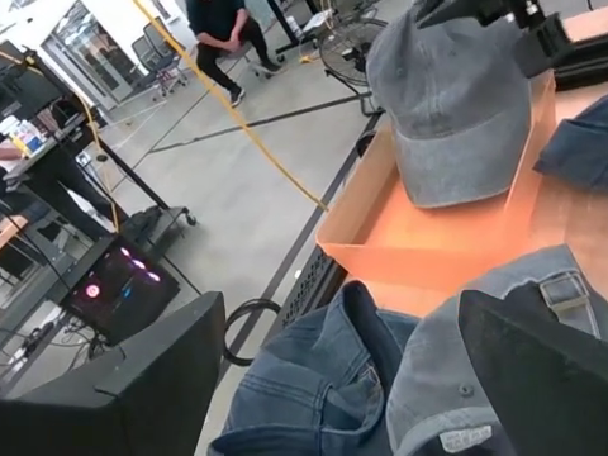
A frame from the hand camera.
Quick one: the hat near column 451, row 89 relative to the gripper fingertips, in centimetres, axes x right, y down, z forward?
(13.6, -15.5, 27.9)
